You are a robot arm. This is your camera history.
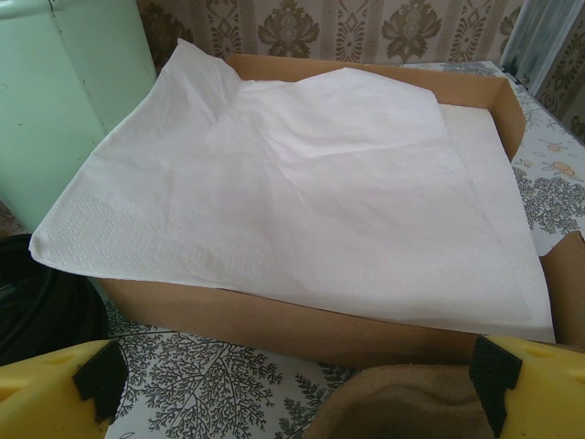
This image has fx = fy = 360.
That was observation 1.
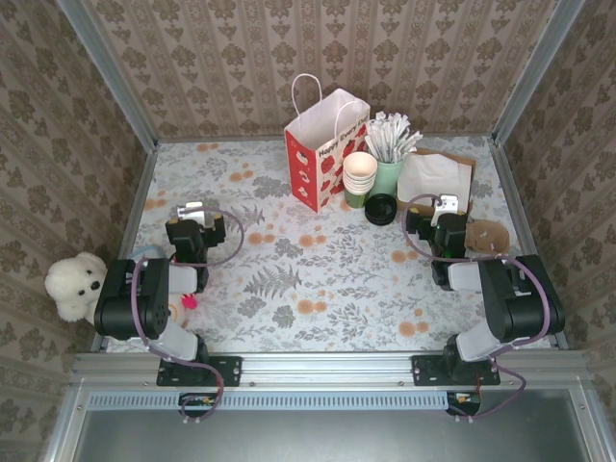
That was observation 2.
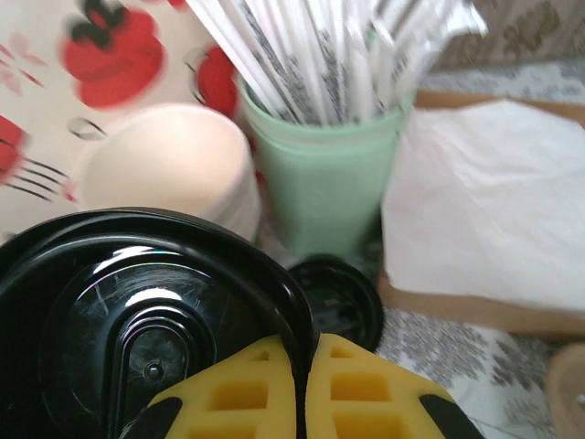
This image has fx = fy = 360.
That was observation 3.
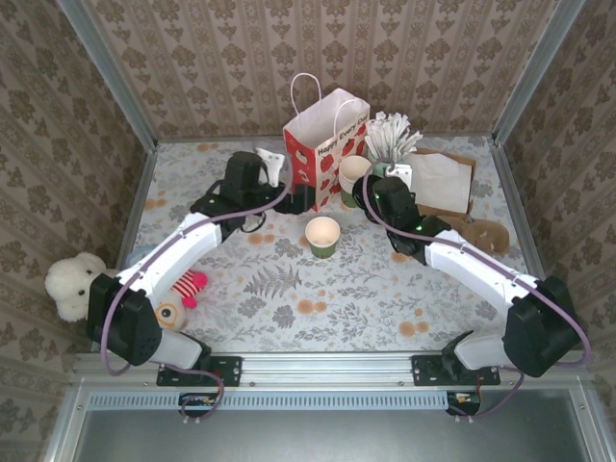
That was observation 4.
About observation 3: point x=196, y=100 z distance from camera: 24 centimetres
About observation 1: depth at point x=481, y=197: 20 centimetres
